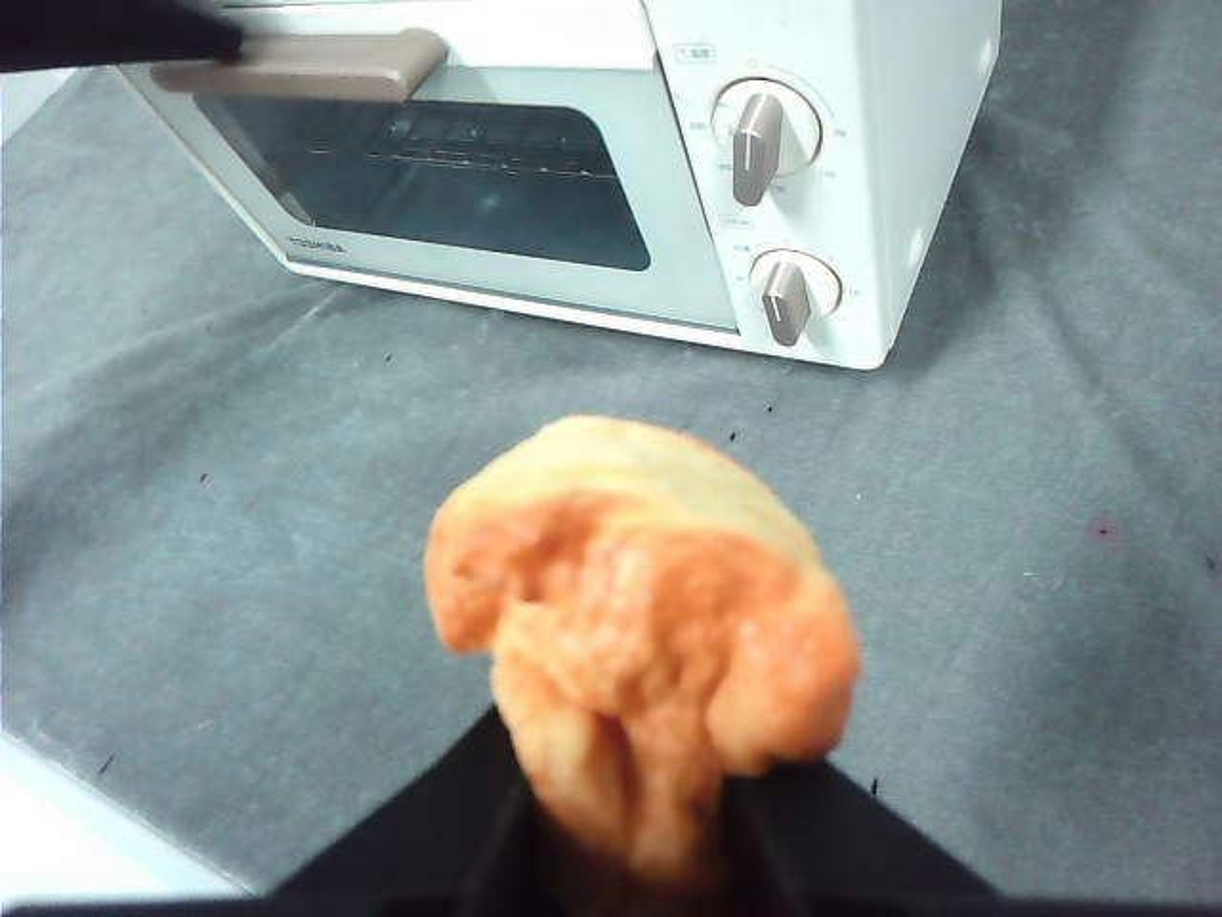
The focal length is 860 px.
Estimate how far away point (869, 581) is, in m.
0.347
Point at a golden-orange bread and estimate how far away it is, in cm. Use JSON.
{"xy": [640, 633], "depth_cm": 7.7}
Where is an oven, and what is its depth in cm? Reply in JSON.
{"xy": [575, 172], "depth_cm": 34.5}
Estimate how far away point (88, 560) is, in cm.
47.5
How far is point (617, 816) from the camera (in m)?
0.079
